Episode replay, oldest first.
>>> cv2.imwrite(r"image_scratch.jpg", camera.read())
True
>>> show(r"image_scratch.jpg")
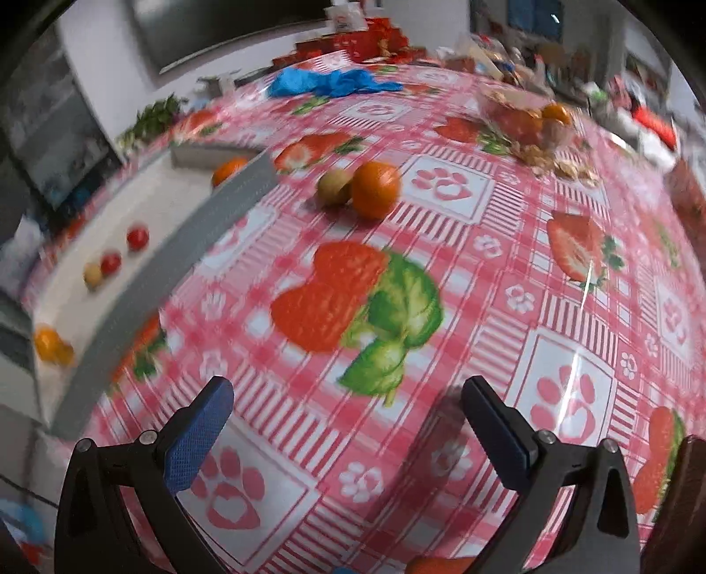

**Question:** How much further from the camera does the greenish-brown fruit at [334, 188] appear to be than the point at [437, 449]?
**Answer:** Approximately 0.07 m.

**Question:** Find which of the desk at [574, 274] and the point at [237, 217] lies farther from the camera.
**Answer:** The point at [237, 217].

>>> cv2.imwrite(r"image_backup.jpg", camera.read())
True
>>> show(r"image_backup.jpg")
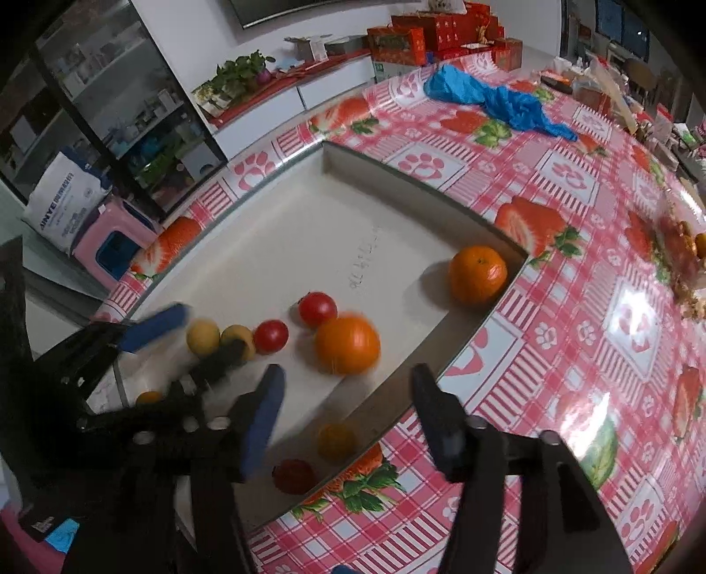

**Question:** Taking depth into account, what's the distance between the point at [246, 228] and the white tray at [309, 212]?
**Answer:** The distance is about 0.06 m.

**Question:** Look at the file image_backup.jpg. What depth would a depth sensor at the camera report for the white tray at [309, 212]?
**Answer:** I'd estimate 0.23 m.

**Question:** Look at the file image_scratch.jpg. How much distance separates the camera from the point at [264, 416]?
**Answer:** Depth: 0.12 m.

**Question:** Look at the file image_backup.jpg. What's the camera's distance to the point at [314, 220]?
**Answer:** Around 0.23 m.

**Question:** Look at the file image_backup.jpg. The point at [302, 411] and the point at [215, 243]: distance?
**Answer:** About 0.16 m apart.

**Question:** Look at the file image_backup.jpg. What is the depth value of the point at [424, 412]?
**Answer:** Somewhere near 0.09 m.

